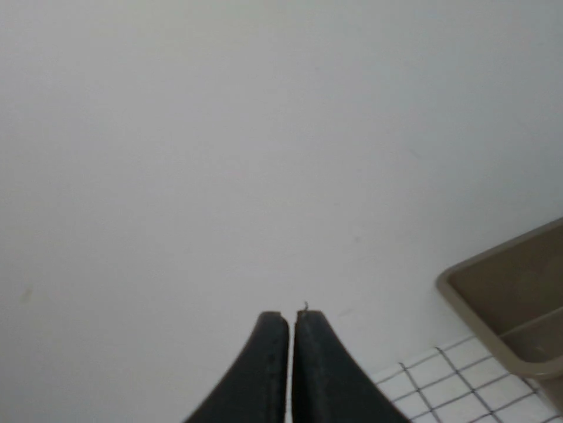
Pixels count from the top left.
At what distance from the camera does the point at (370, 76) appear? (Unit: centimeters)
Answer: 55.8 cm.
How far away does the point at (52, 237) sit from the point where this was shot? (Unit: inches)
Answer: 23.2 in.
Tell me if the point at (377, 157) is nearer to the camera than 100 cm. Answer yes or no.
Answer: Yes.
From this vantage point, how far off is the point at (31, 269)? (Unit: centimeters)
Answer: 60.0 cm.
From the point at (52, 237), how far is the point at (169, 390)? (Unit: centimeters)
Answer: 23.2 cm.
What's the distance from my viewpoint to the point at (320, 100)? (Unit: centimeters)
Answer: 56.3 cm.
